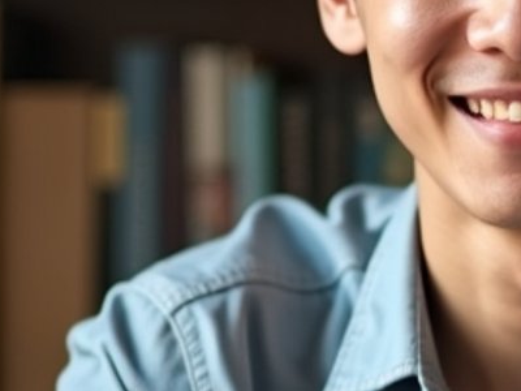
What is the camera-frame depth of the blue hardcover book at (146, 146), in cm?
232.4
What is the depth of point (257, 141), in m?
2.320
